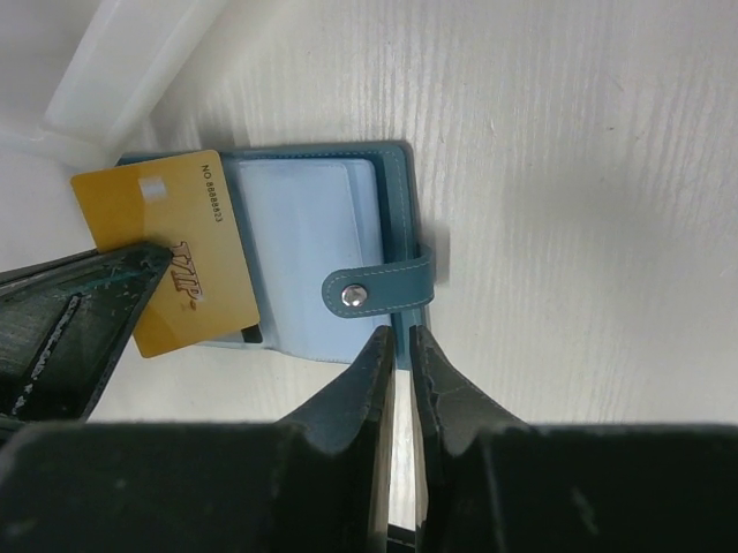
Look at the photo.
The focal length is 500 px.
distance from camera to point (691, 263) = 16.8 centimetres.
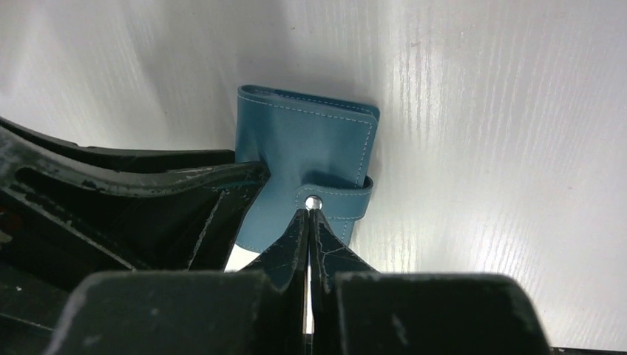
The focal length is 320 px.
distance from camera to point (145, 215) = 11.7 centimetres.
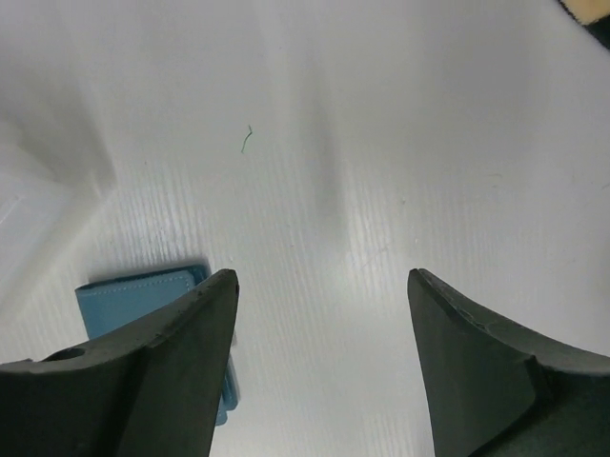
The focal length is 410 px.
distance from camera to point (532, 250) = 26.9 centimetres.
